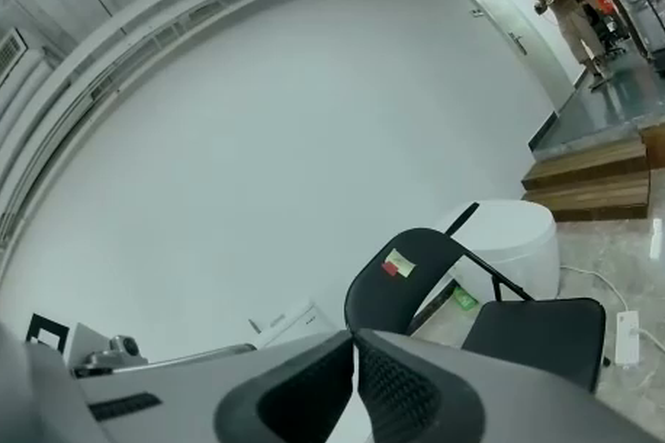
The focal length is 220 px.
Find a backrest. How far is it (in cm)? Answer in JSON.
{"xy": [382, 299], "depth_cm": 56.5}
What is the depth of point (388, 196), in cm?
138.0
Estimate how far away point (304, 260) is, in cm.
125.6
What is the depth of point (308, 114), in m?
1.29
